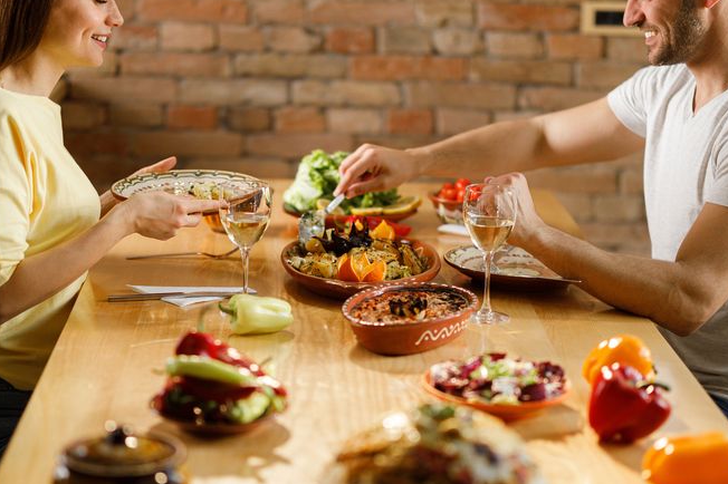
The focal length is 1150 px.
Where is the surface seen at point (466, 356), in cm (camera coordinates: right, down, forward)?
(15, 17, 167)

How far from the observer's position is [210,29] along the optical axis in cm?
368

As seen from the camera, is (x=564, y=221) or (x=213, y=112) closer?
(x=564, y=221)

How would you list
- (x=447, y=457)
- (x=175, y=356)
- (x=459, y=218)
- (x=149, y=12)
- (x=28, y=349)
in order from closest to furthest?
1. (x=447, y=457)
2. (x=175, y=356)
3. (x=28, y=349)
4. (x=459, y=218)
5. (x=149, y=12)

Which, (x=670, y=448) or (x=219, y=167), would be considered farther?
(x=219, y=167)

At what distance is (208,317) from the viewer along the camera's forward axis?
6.00 feet

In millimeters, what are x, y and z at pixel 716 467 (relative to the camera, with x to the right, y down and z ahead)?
(365, 234, 1190)

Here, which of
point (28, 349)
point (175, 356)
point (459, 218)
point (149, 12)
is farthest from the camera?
point (149, 12)

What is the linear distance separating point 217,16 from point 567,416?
2.51m

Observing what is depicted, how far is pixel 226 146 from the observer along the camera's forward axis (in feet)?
12.4

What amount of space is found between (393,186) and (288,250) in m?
0.51

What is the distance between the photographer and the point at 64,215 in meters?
2.05

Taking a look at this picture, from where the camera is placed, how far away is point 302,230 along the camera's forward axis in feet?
7.42

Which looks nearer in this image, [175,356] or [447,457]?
[447,457]

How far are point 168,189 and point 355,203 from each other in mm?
432

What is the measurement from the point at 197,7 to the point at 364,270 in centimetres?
196

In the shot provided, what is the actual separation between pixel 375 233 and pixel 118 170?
5.90ft

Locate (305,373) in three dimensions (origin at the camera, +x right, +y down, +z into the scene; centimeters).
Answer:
(-8, 18, 159)

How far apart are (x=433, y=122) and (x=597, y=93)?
0.54 meters

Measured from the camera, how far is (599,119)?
2.67 m

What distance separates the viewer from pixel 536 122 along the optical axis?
2.79 meters

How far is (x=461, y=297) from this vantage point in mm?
1752

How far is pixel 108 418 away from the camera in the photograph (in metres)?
1.42
